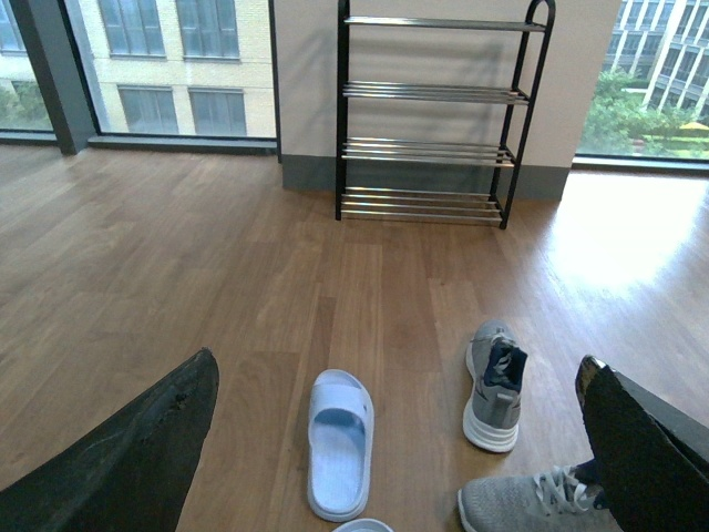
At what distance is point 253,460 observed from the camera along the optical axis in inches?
24.84

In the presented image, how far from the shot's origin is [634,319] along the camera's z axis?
0.931 m

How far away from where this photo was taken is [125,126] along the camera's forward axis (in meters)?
1.966

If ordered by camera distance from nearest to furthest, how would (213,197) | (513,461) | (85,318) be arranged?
(513,461)
(85,318)
(213,197)

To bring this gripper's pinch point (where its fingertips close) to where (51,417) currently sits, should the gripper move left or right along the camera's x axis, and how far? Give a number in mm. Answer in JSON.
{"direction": "left", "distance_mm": 478}

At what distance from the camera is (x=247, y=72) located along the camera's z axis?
1835mm

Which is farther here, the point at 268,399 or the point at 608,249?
the point at 608,249

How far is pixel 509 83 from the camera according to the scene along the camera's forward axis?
50.90 inches

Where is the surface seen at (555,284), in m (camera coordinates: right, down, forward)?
(0.475, 0.028, 1.038)

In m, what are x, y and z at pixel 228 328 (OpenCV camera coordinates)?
(-0.246, 0.111, 0.869)

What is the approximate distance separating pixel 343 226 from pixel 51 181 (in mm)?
1077

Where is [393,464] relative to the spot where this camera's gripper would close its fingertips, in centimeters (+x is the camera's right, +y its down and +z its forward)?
(4.8, 25.6, 53.3)

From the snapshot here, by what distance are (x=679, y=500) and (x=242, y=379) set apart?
2.432ft

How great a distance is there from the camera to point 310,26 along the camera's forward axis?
123.2 cm

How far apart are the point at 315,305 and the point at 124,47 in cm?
158.0

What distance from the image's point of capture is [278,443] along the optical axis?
0.655m

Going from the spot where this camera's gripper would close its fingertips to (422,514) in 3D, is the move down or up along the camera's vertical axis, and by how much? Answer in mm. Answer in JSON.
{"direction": "down", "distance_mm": 296}

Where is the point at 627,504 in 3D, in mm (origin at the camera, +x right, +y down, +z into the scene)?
(51, 44, 82)

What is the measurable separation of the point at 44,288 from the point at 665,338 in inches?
52.21

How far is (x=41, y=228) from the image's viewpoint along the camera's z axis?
1.227m

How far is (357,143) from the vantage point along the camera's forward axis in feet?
4.628

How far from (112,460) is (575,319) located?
997 millimetres

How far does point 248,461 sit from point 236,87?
166.5 centimetres

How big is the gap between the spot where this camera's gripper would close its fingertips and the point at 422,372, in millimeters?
710

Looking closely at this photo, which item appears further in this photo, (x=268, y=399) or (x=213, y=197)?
(x=213, y=197)

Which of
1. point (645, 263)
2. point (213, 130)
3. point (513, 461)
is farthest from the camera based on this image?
point (213, 130)

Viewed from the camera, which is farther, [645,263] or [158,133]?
[158,133]
